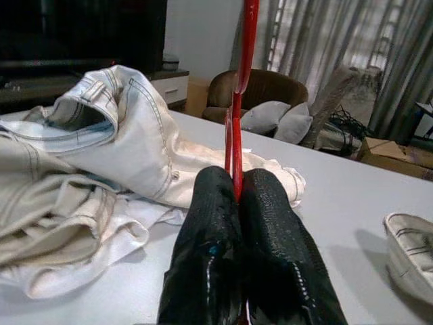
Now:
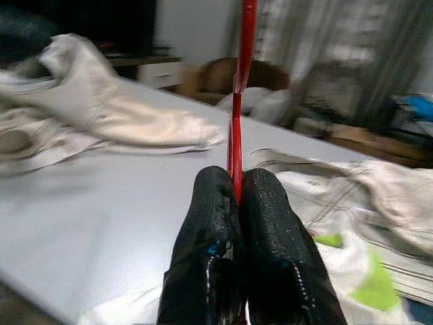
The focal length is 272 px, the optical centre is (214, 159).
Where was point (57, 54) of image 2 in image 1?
[108, 93]
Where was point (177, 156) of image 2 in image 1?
hidden
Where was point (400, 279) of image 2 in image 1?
out of view
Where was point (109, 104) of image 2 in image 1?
[178, 157]
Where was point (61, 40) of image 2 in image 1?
[111, 73]
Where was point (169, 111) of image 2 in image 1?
hidden
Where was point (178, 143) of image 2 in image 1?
hidden
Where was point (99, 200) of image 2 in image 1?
out of view
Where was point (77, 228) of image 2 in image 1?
out of view
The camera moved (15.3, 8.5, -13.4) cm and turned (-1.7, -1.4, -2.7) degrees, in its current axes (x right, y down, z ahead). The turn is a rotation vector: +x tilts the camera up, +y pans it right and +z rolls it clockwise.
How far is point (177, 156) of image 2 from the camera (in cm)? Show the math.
In image 1: hidden, so can't triangulate
Depth by eye ≈ 52.2 cm
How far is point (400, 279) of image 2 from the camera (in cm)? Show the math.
In image 1: out of view, so can't triangulate
Depth by eye ≈ 27.6 cm
